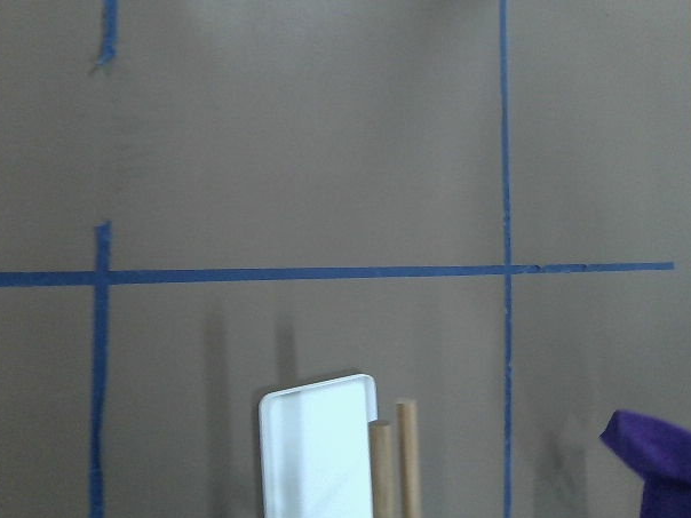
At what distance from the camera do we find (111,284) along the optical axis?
385mm

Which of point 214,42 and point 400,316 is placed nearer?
point 214,42

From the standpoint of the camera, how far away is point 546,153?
622mm

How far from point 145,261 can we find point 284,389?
0.511 ft

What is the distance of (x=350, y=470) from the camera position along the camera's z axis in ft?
1.593

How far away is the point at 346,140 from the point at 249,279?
6.11 inches

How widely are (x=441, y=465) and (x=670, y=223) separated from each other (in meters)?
0.504

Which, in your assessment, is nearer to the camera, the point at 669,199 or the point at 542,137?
the point at 542,137

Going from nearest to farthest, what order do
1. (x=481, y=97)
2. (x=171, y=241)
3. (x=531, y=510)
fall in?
1. (x=171, y=241)
2. (x=481, y=97)
3. (x=531, y=510)

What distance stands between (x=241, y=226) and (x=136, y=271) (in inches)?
3.47

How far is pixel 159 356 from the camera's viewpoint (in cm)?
40.3

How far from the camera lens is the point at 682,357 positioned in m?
0.778

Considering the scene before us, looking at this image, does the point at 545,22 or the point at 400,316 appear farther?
the point at 545,22

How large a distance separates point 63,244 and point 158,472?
7.20 inches

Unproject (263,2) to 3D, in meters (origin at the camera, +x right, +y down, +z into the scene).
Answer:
(-0.068, -0.213, 0.443)

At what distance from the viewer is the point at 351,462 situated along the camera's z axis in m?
0.485

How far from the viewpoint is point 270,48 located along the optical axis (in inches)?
17.58

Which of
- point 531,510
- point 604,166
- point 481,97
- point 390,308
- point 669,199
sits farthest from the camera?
point 669,199

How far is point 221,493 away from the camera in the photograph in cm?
42.6

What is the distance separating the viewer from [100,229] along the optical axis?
382 mm

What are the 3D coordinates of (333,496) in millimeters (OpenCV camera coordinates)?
(-11, 213, 476)

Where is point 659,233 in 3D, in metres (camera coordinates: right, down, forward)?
(0.443, -0.036, 0.745)

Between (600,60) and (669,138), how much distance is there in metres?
0.183
